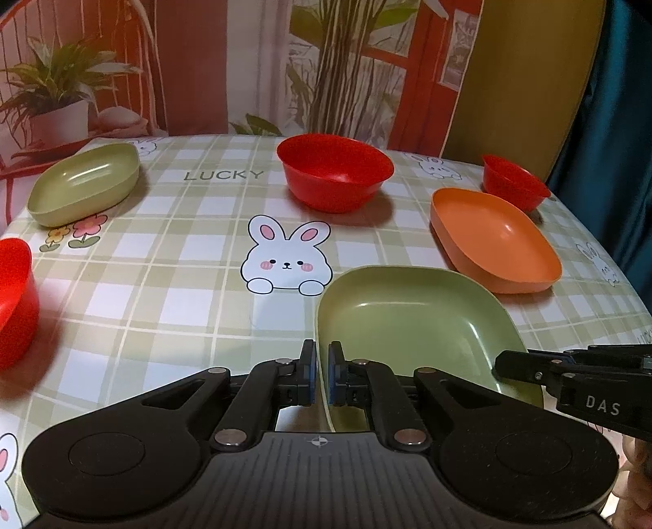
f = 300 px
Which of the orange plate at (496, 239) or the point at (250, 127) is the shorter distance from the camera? The orange plate at (496, 239).
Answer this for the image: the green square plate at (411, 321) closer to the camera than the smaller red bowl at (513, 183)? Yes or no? Yes.
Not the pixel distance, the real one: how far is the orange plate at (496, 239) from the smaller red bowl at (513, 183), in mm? 97 millimeters.
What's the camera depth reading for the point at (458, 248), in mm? 245 millimeters.
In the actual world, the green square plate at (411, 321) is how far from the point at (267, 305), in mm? 103 millimeters.
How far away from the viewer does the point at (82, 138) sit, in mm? 408 millimeters.
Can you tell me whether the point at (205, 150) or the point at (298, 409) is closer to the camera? The point at (298, 409).
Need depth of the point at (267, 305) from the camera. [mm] 215 millimeters.
